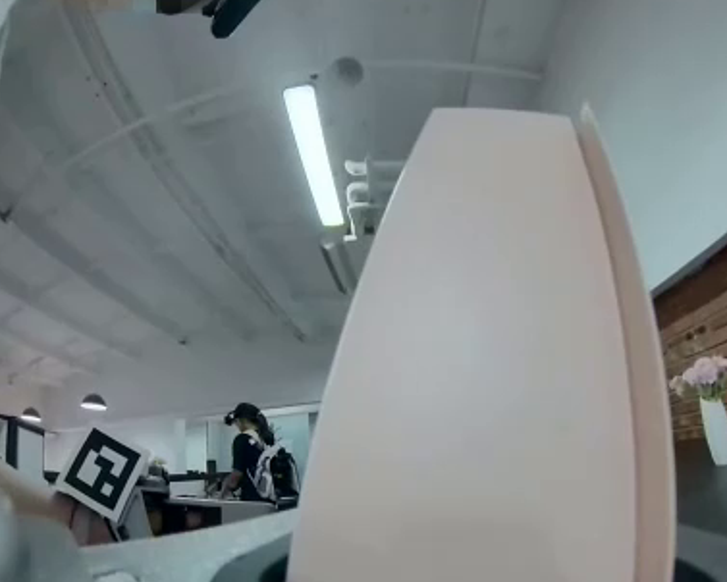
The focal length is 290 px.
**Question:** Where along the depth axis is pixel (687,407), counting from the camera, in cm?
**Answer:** 64.0 cm

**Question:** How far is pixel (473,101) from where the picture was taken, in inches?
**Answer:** 73.6 in

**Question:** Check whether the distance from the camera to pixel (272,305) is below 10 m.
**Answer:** yes

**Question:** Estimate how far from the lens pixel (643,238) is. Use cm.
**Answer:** 86.3 cm

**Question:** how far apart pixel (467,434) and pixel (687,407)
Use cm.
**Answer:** 145.9 cm

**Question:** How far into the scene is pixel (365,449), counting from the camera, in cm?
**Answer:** 6.3 cm

